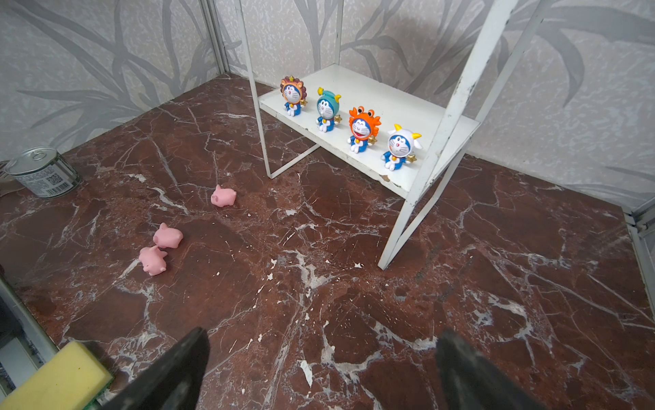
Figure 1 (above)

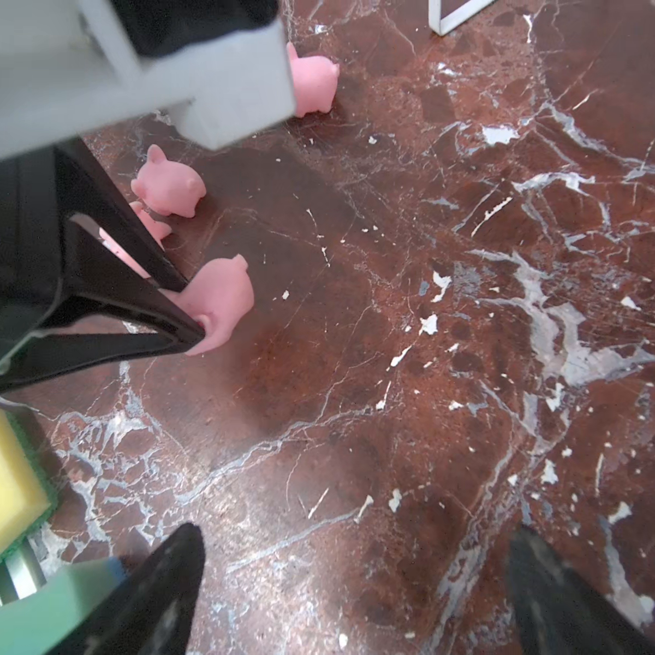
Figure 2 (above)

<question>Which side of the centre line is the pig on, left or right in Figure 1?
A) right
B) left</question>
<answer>B) left</answer>
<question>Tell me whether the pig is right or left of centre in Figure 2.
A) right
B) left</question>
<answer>B) left</answer>
